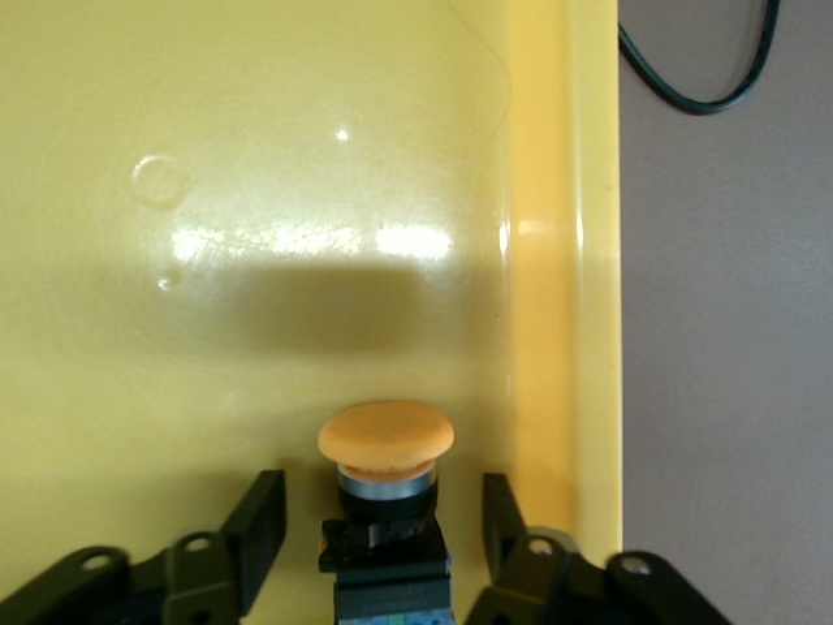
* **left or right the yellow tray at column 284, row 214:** Left
